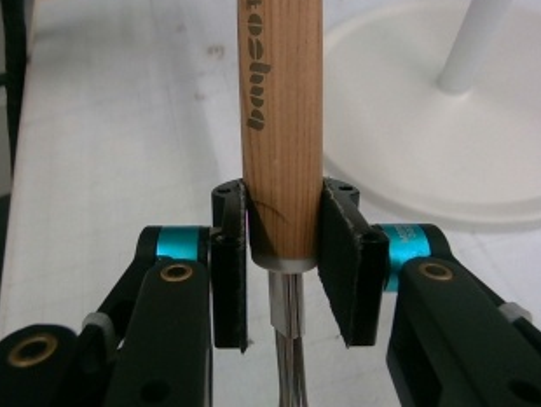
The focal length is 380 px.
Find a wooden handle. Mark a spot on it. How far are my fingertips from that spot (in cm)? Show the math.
Where the fingertips would meet: pixel (272, 219), depth ≈ 11.2 cm
Wooden handle: pixel (280, 11), depth ≈ 8.0 cm
Forward = object depth − fingertip depth = 8.0 − 11.2 = -3.2 cm
Right of the fingertips ≈ -0.1 cm
Down from the fingertips ≈ -4.6 cm
Distance = √(forward² + right² + down²) = √((-3.2)² + (-0.1)² + (-4.6)²) = 5.6 cm
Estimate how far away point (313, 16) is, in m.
0.080
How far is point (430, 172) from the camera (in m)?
0.219
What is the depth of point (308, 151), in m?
0.083
